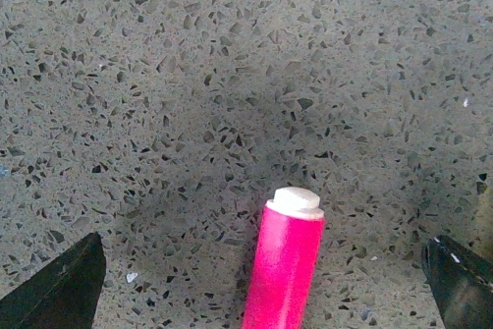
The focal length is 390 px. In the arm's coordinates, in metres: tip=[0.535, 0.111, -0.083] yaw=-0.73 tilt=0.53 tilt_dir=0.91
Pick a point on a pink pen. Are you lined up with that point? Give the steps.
Pink pen: pixel (279, 292)
Going straight down, the gripper lands at: (255, 246)
Offset right in the image ~ 0.006 m
Offset up in the image ~ -0.011 m
Image right, in the arm's axes = (cos(yaw), sin(yaw)) = (cos(-0.73), sin(-0.73)) = (0.745, -0.667)
Image up, in the arm's axes = (-sin(yaw), cos(yaw)) = (0.667, 0.745)
Move = offset right * image right + offset up * image up = 0.006 * (0.745, -0.667) + (-0.011) * (0.667, 0.745) = (-0.003, -0.012) m
Target = tip + move = (0.535, 0.111) + (-0.003, -0.012) = (0.532, 0.099) m
Distance to move = sqrt((-0.003)**2 + (-0.012)**2) = 0.012 m
Lined up (within 0.02 m)? 0.012 < 0.02, so yes
